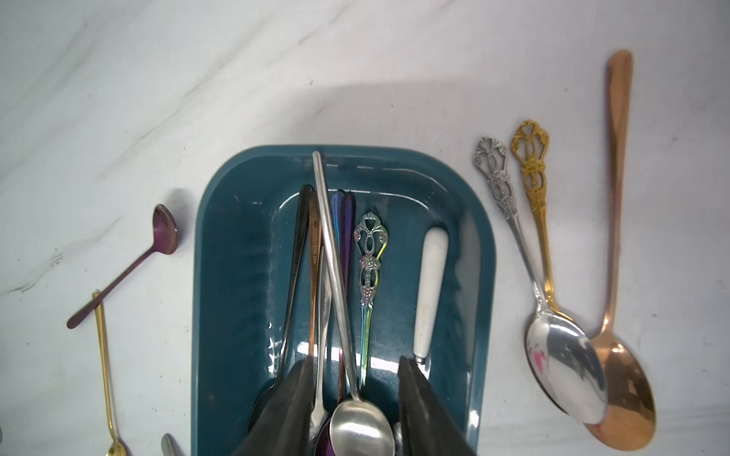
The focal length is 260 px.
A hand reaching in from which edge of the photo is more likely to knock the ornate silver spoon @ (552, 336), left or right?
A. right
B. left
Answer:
A. right
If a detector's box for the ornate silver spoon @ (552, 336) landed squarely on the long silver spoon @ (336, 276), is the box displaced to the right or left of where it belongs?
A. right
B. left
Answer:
B. left
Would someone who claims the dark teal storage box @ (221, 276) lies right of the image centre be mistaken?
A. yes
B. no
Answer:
A. yes
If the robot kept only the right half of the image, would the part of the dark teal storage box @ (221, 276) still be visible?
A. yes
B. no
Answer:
B. no
